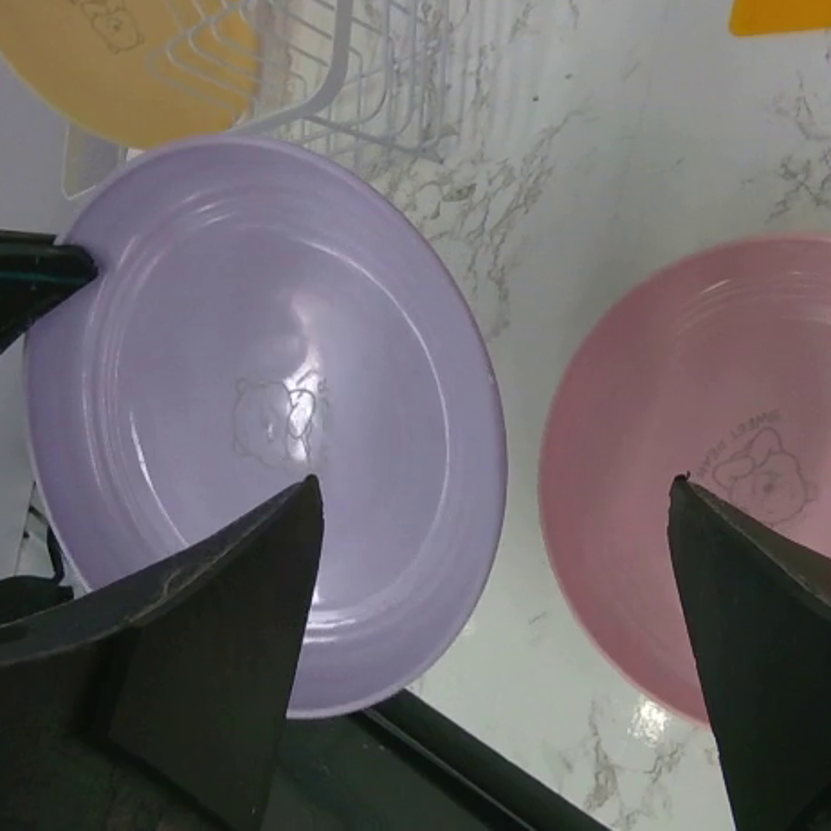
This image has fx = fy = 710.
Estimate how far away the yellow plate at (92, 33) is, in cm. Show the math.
Actual size ≈ 17.9 cm
Edges: (4, 56), (256, 56)
Apparent size = 256 - 4 = 252 px
Distance = focal length × actual size / apparent size = 710 × 17.9 / 252 = 50.4 cm
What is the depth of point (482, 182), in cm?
42.4
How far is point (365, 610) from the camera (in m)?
0.24
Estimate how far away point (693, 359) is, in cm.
32.3
